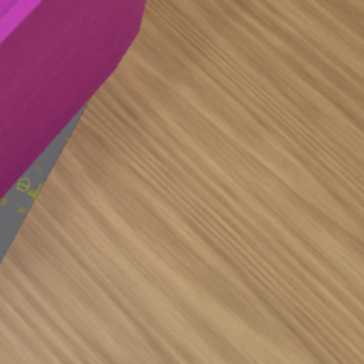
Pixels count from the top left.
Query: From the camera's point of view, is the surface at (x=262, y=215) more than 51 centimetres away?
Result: nope
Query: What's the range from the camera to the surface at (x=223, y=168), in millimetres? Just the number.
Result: 213
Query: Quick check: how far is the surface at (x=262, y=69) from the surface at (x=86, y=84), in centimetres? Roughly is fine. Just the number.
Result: 5
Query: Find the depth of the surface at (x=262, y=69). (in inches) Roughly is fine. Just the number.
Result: 9
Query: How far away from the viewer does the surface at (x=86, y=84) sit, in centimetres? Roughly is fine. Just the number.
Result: 21
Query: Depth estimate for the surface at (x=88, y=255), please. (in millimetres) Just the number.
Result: 205
